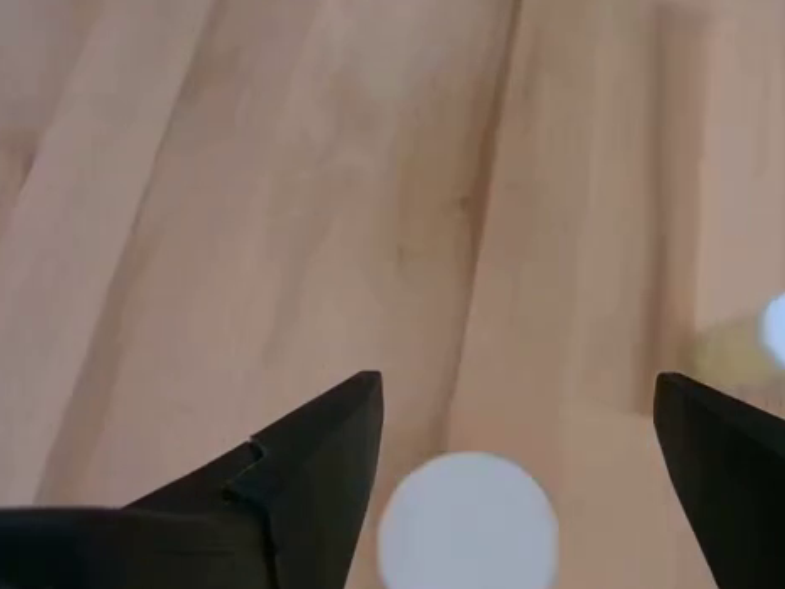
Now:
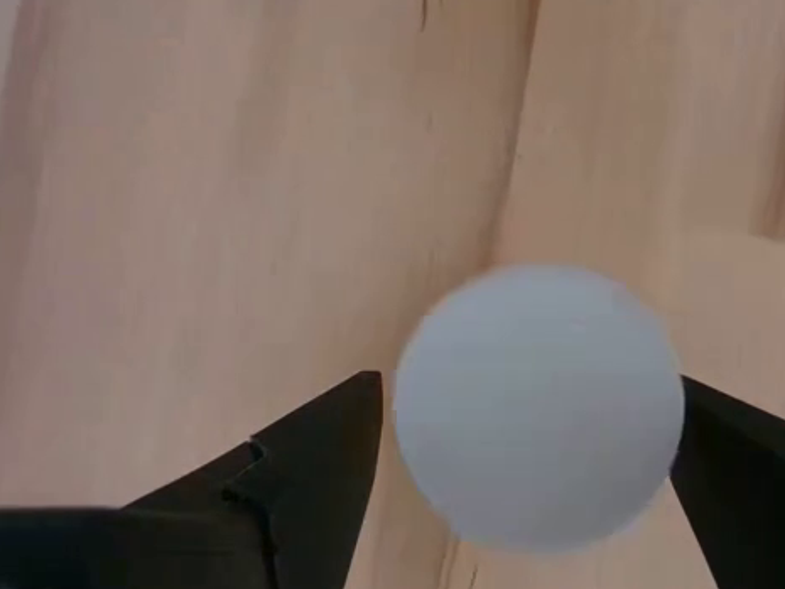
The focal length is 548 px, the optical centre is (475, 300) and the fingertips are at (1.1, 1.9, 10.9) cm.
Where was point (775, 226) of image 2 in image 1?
[643, 403]
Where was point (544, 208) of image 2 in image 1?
[481, 397]
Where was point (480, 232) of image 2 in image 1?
[434, 418]
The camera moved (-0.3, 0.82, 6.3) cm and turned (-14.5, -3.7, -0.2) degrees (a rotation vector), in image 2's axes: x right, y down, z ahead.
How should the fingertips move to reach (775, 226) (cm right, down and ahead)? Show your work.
Same point in image 1: (643, 403)
Lens distortion: small
Corrected for the turn = (643, 403) rotated by (14.5, 3.7, 0.2) degrees = (680, 264)
Disparity in x = 680 - 775 = -95 px
Pixels from centre = 680 - 475 = 205 px
Depth = (focal length * move right - pixels from centre * move ahead) / disparity = (548 * (-0.3) - 205 * 6.3) / (-95) = (-164.4 - 1291.5) / (-95) = -1455.9 / (-95) = 15.3 cm
Right of the camera = (x - centre x) * depth / focal length = (775 - 475) * 15.3 / 548 = 8.4 cm
Down from the camera = (y - centre y) * depth / focal length = (226 - 300) * 15.3 / 548 = -2.1 cm
Offset = (right, down, depth) - fingertips = (8.4, -2.1, 15.3) - (1.1, 1.9, 10.9) = (7.3, -4.0, 4.4) cm
Between the fingers? no
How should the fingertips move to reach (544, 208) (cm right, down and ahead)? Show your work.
Same point in image 1: (481, 397)
Lens distortion: small
Corrected for the turn = (481, 397) rotated by (14.5, 3.7, 0.2) degrees = (516, 257)
Disparity in y = 257 - 208 = 49 px
Pixels from centre = 257 - 300 = -43 px
Depth = (focal length * move down - pixels from centre * move ahead) / disparity = (548 * 0.82 - (-43) * 6.3) / 49 = (449.36 - (-270.9)) / 49 = 720.26 / 49 = 14.7 cm
Right of the camera = (x - centre x) * depth / focal length = (544 - 475) * 14.7 / 548 = 1.9 cm
Down from the camera = (y - centre y) * depth / focal length = (208 - 300) * 14.7 / 548 = -2.5 cm
Offset = (right, down, depth) - fingertips = (1.9, -2.5, 14.7) - (1.1, 1.9, 10.9) = (0.8, -4.4, 3.8) cm
Between the fingers? no
